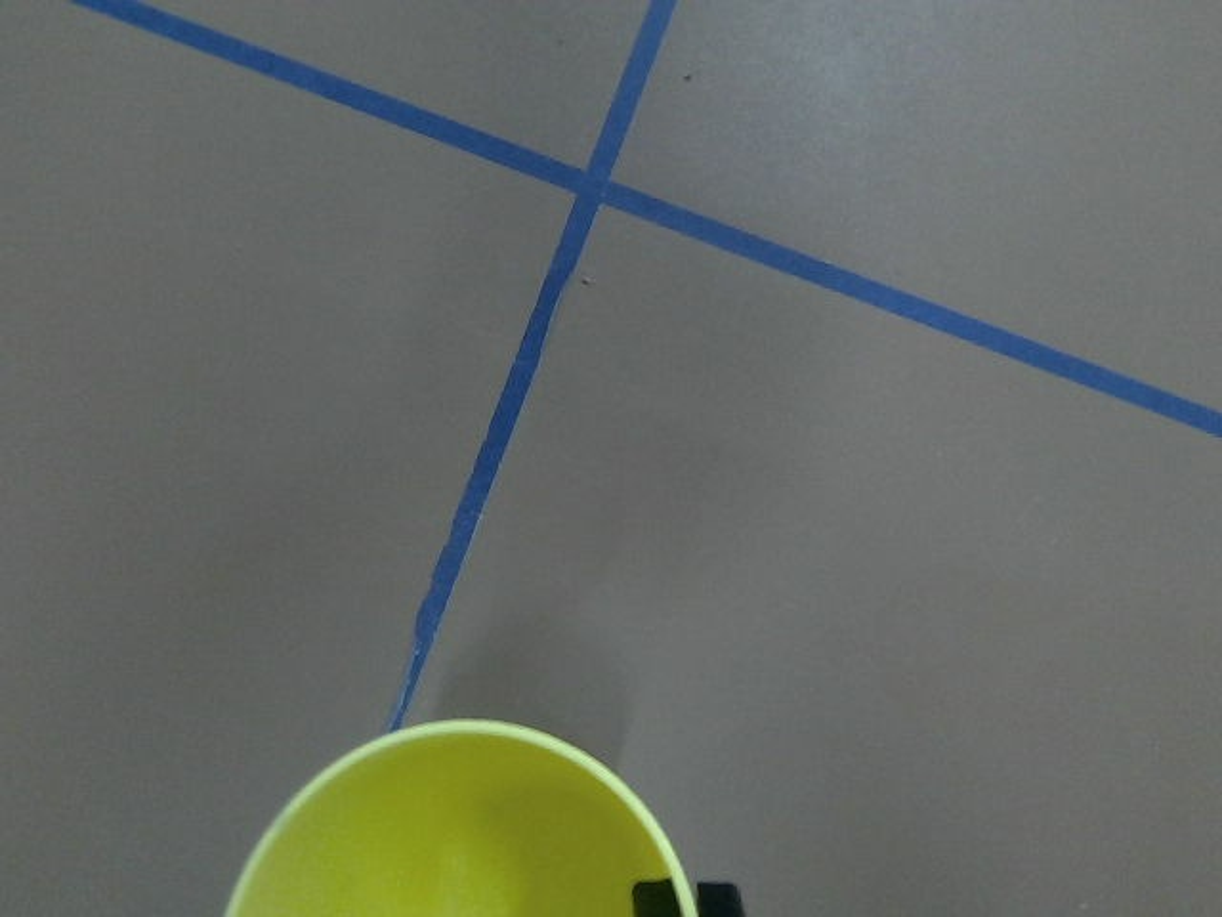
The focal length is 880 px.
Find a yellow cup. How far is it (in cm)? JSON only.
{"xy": [461, 816], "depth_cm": 22.1}
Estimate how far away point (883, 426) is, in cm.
37.4
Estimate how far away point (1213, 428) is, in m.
0.38
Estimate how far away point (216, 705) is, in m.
0.36
